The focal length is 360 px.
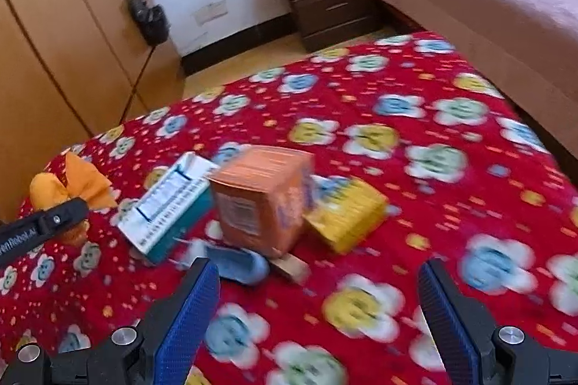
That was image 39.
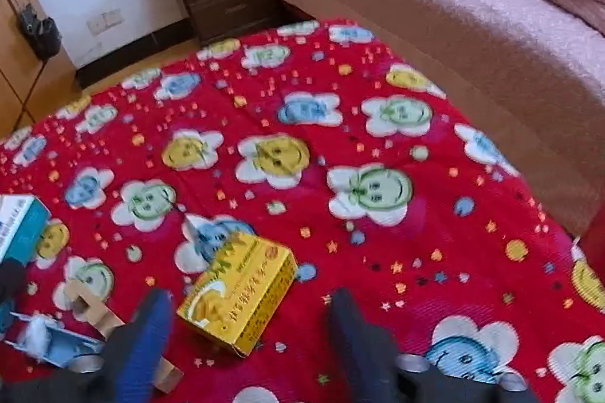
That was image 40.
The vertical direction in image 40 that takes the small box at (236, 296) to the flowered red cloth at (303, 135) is up.
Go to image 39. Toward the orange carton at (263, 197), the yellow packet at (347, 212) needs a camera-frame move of 4.4 cm left, 1.0 cm up and 2.1 cm back.
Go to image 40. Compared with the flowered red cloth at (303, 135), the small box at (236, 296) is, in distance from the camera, closer.
